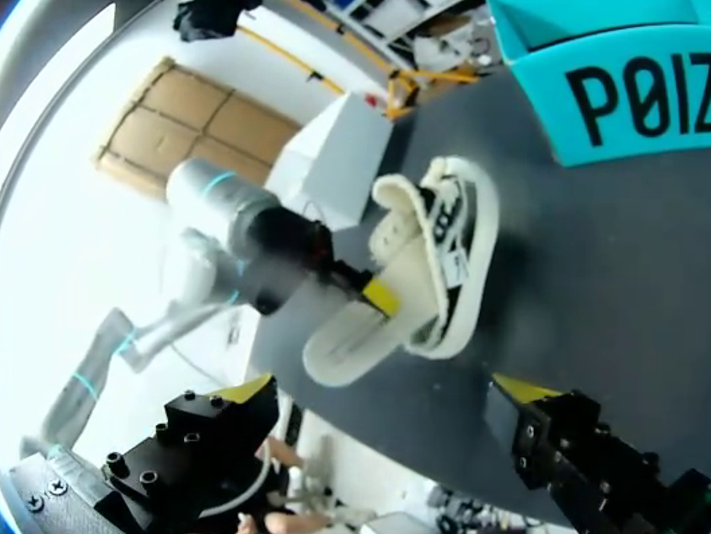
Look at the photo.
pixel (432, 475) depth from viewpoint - 0.25 metres
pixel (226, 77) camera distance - 1.50 metres
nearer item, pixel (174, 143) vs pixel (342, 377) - Pixel (342, 377)
